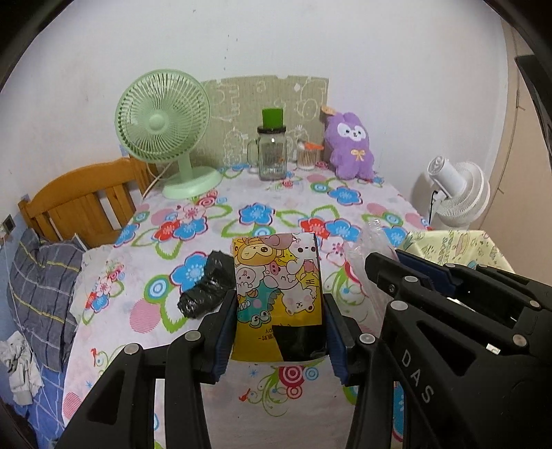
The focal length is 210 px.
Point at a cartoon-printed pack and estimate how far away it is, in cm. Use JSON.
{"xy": [278, 287], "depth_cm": 10.4}
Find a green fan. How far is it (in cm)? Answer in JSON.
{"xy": [162, 121], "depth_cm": 31.8}
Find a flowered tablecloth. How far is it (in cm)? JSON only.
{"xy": [262, 214], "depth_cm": 42.2}
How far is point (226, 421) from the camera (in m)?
0.16
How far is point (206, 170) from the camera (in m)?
0.56
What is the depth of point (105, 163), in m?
0.50
